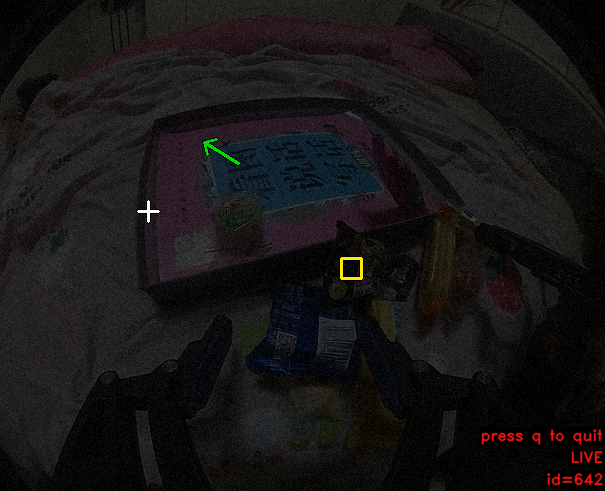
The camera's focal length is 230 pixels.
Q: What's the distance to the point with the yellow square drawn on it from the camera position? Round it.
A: 5 inches
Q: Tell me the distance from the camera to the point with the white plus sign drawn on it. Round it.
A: 6 inches
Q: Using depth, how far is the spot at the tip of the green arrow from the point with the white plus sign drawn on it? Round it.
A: 5 inches
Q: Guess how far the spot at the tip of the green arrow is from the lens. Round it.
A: 9 inches
